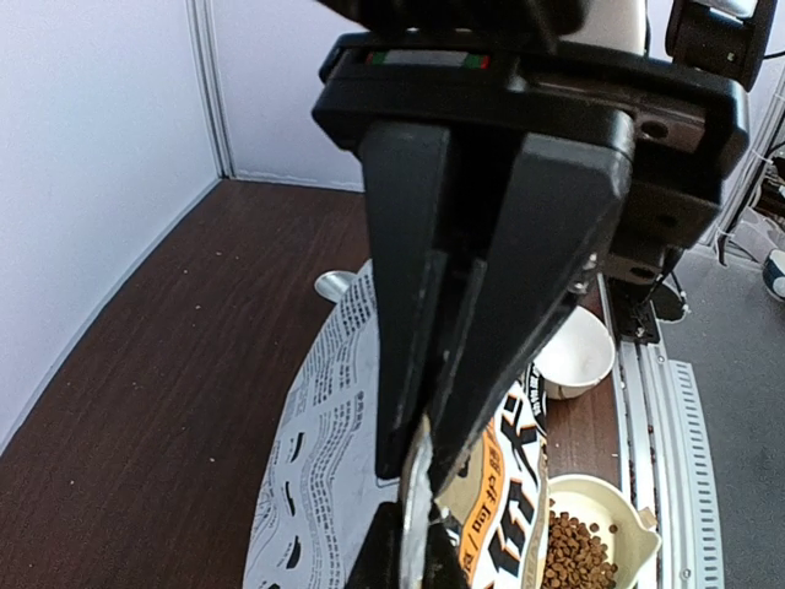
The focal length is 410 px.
What advance is still needed to bring the fingertips level with the kibble near 577,561?
103 millimeters
In gripper-forward terms, how far away is the white bowl near 590,500 from the tips?
160 millimeters
Should the hand be moved left or right to match up with the kibble near 577,561?
right
